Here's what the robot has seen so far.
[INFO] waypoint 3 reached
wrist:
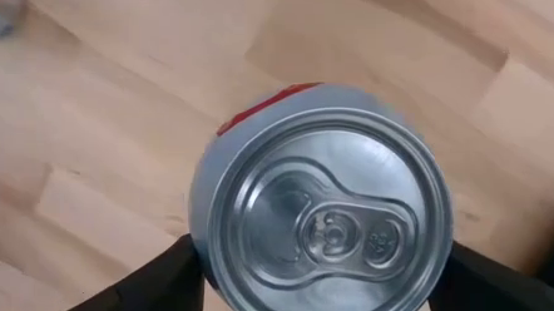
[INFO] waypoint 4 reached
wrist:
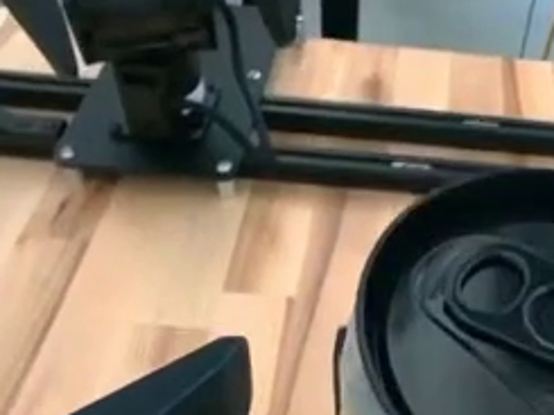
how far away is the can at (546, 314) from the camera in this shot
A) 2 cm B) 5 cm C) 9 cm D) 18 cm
C

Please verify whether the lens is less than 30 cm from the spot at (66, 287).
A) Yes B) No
B

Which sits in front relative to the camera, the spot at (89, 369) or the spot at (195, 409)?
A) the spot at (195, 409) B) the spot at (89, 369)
A

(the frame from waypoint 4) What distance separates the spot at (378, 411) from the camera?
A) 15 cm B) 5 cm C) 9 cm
C

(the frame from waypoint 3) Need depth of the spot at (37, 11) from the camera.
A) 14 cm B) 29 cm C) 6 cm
B

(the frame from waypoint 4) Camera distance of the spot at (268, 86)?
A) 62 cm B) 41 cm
A

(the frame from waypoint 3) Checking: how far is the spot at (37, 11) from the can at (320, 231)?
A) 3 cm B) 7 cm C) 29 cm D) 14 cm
C

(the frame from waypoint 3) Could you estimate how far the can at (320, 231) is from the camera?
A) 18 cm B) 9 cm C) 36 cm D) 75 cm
B

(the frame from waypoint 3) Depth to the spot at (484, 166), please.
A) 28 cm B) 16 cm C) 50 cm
A

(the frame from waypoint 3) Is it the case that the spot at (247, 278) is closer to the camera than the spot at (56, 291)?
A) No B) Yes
B

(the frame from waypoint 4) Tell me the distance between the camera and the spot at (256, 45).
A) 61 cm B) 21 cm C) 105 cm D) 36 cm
A

